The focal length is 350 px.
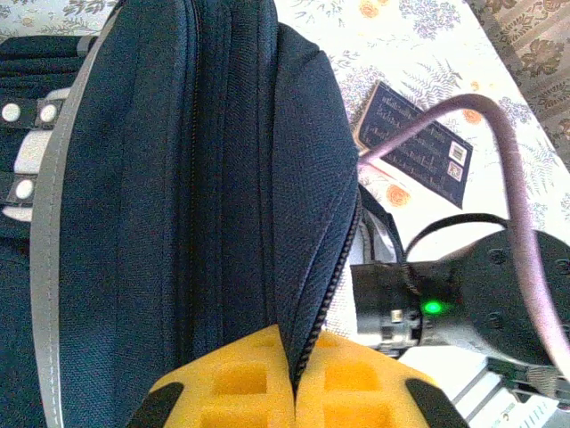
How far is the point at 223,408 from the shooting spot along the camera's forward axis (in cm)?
5.8

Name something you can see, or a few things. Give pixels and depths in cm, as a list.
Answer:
- zipper (334, 277): 7.5 cm

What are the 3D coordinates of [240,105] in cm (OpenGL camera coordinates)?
(-1.7, 3.9, -12.4)

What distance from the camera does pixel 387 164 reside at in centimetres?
47.0

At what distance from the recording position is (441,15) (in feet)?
1.95

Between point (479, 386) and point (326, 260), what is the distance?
0.52 metres

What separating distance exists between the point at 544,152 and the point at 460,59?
0.726 feet

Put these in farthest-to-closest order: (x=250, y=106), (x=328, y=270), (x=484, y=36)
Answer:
(x=484, y=36) > (x=250, y=106) > (x=328, y=270)

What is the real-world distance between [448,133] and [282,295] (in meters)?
0.54

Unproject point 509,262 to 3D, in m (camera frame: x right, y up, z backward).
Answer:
(0.095, -0.020, -0.147)

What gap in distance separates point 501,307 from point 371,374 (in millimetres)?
107

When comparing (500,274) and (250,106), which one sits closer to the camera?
(250,106)

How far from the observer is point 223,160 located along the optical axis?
126mm

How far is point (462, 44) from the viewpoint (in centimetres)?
59.6

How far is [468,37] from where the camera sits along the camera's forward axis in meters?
0.60

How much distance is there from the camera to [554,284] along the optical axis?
0.473 ft

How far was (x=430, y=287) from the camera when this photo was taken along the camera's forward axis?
0.19m

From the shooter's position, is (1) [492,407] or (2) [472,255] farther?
(1) [492,407]
